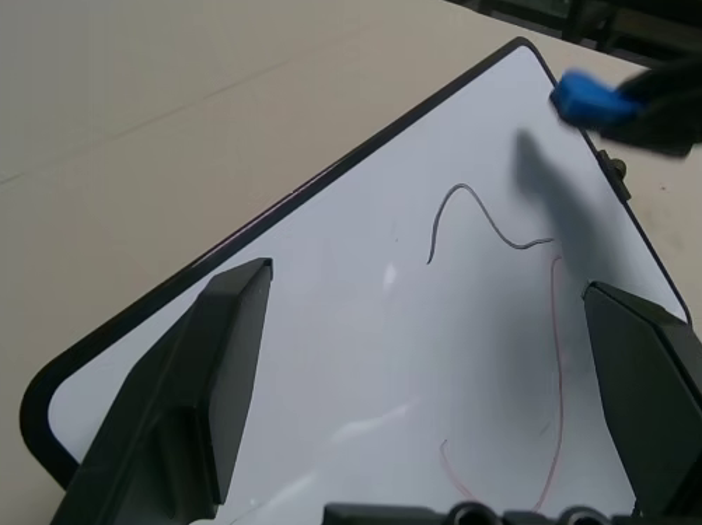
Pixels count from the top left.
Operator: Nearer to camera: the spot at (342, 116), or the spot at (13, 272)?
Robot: the spot at (13, 272)
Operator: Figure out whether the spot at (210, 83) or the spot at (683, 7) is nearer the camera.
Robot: the spot at (210, 83)
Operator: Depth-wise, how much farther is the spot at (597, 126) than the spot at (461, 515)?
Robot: 19.6 centimeters
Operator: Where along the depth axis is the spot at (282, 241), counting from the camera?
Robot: 15.2 centimeters
